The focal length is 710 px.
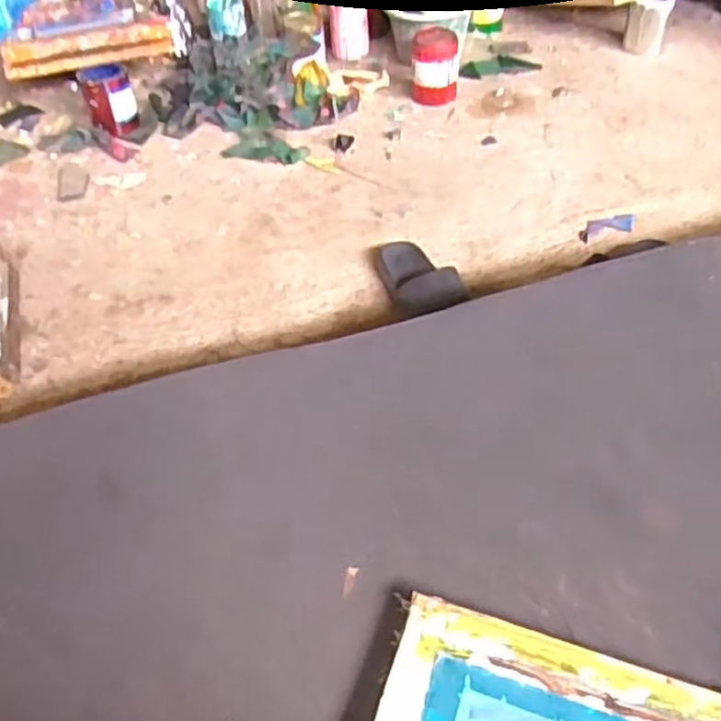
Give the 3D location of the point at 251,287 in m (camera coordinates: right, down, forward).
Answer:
(-0.188, -0.126, 1.222)

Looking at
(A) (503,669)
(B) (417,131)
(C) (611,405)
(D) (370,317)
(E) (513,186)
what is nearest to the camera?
(A) (503,669)

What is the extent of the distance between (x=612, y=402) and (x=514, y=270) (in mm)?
444

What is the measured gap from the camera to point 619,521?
0.746m

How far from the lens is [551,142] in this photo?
4.845 feet

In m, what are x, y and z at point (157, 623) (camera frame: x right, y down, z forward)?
(-0.197, 0.256, 0.690)

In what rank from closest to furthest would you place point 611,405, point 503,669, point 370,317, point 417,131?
point 503,669 < point 611,405 < point 370,317 < point 417,131

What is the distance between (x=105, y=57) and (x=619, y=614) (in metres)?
1.458

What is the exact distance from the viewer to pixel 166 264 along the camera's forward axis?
4.158ft

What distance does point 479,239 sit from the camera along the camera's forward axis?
4.250 feet

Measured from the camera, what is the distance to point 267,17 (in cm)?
175.3

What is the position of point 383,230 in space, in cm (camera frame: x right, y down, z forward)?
(4.4, -24.3, 132.5)

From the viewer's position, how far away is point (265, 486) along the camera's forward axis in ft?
2.621

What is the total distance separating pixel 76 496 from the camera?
2.589ft

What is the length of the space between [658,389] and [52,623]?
2.340 ft

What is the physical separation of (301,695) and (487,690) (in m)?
0.162

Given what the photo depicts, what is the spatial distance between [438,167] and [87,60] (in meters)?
0.788

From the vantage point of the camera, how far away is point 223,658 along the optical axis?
25.95 inches

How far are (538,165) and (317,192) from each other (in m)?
0.447

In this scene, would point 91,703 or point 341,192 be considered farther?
point 341,192

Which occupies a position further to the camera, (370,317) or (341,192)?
(341,192)

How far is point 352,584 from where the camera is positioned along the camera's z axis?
2.274ft

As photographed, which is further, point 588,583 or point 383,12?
point 383,12
